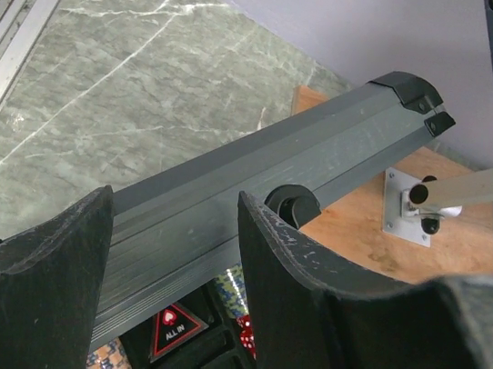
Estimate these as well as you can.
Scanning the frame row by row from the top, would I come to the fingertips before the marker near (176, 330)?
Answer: Yes.
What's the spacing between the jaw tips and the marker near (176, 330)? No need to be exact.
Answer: Around 12 in.
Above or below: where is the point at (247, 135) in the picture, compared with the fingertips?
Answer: Above.
